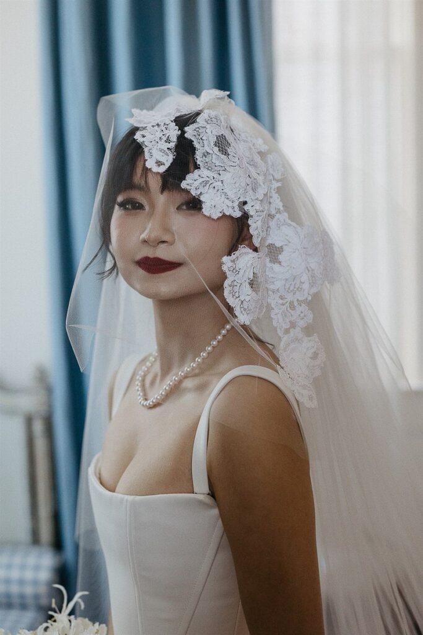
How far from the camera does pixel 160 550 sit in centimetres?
83

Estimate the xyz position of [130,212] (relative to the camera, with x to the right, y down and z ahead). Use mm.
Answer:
(-123, -160, 827)

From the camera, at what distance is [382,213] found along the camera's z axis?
3.30 feet

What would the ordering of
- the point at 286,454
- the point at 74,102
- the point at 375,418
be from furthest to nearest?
the point at 74,102
the point at 375,418
the point at 286,454

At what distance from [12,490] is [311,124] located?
163 centimetres

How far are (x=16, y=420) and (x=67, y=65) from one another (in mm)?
1171

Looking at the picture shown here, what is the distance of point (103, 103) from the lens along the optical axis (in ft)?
3.45

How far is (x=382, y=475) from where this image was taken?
877mm

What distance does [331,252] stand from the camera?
0.88 meters

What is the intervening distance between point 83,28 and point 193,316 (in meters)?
1.31

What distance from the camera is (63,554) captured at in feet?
5.95

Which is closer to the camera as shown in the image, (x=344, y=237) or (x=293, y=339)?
(x=293, y=339)

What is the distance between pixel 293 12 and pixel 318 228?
140cm

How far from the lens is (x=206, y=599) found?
0.82 m

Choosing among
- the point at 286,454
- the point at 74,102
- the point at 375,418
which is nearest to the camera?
the point at 286,454

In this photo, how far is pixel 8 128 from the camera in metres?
1.81

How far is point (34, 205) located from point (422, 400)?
137 cm

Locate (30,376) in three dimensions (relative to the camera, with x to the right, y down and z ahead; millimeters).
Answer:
(-617, 201, 1842)

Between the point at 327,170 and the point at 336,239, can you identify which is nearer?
the point at 336,239

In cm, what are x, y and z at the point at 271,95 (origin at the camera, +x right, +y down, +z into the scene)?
(20, -74, 180)

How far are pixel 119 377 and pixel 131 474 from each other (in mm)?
282

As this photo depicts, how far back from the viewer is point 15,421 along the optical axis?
1802 mm

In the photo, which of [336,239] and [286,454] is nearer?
[286,454]
